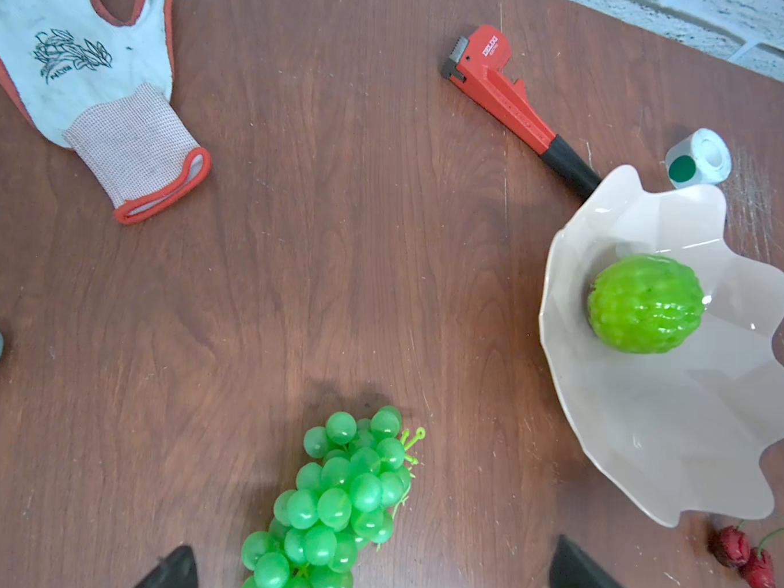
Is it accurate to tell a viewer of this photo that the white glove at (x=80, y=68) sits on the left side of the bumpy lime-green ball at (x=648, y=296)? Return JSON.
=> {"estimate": "yes"}
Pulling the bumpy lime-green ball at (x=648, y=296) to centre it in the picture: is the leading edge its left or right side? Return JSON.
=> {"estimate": "left"}
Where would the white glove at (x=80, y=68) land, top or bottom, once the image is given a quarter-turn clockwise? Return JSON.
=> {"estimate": "top"}
